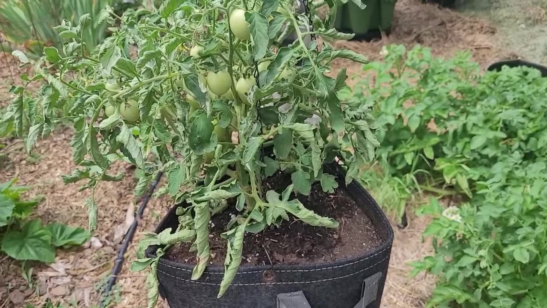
How far away does the black irrigation tubing sit from the point where this was shot in meters? No need to be exact. Answer in a sentence.
=> It's 1.6 m away.
Would the spot at pixel (x=338, y=205) be farther from the viewpoint than the black fabric grow bag at (x=282, y=276)? (yes/no)
=> Yes
Which one's nearer, the spot at pixel (x=30, y=22) or the spot at pixel (x=291, y=229)? Tell me briefly.
=> The spot at pixel (x=291, y=229), I think.
What depth does the camera see the spot at pixel (x=33, y=23) at in meters? No need to be exact. Answer in a sentence.
=> The spot at pixel (x=33, y=23) sits about 2.0 m away.
